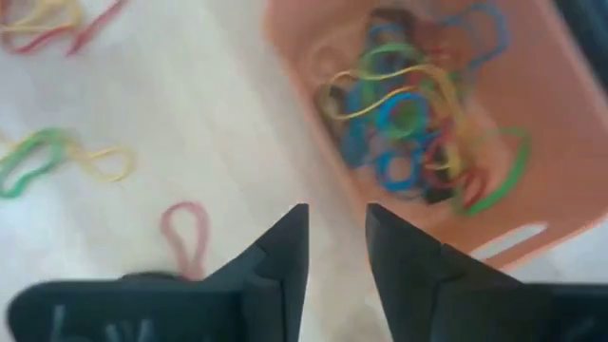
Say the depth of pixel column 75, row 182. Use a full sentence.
Along the camera's viewing axis, pixel column 75, row 182 is 25.7 cm out.
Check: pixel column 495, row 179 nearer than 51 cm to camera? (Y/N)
Y.
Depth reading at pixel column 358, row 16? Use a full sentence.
The estimated depth of pixel column 358, row 16 from the camera is 24.1 cm.
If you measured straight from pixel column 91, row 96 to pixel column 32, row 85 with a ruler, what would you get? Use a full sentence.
The 3D distance between pixel column 91, row 96 and pixel column 32, row 85 comes to 5.2 cm.
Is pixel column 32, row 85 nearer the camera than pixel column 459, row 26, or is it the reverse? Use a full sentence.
Out of pixel column 32, row 85 and pixel column 459, row 26, closest to the camera is pixel column 459, row 26.
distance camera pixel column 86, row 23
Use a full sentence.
Pixel column 86, row 23 sits 25.8 cm from the camera.
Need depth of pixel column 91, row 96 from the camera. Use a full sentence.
The camera sees pixel column 91, row 96 at a depth of 25.7 cm.
